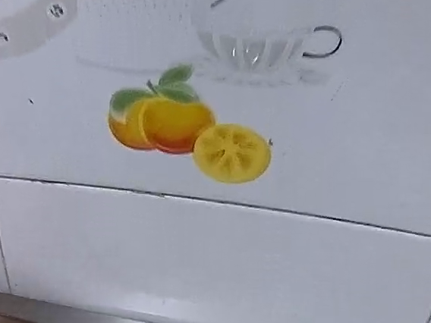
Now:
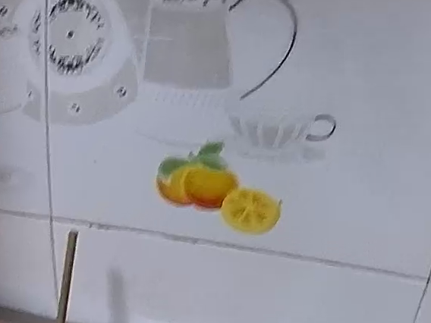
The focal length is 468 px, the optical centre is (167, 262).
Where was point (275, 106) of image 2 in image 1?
[260, 15]
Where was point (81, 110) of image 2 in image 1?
[10, 39]
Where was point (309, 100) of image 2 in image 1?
[306, 6]
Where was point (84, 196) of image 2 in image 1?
[22, 146]
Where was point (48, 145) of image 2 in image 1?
out of view
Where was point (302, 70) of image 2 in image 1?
out of view
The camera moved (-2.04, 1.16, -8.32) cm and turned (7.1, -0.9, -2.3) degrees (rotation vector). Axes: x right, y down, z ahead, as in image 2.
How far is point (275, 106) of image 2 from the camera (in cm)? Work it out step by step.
Same point in image 1: (260, 15)
Lens distortion: too large to triangulate
Estimated depth ≈ 31.6 cm
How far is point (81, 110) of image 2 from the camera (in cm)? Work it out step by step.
Same point in image 1: (10, 39)
Lens distortion: too large to triangulate
Estimated depth ≈ 35.9 cm
